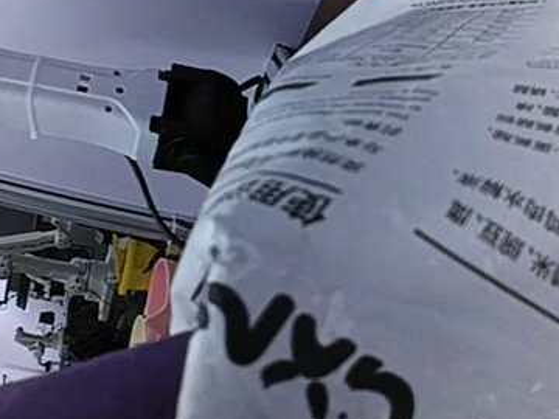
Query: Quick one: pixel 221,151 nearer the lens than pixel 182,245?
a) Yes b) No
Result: a)
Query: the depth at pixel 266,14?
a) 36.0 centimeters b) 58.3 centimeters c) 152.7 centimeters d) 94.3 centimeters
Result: b)
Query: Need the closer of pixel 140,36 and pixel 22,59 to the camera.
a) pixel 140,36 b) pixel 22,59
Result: b)
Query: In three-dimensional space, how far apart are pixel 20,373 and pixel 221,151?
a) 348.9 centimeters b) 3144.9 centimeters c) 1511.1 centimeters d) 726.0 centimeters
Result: a)
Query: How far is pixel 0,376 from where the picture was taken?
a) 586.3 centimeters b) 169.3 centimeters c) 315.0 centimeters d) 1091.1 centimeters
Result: c)
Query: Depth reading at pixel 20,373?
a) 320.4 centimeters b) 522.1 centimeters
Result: a)
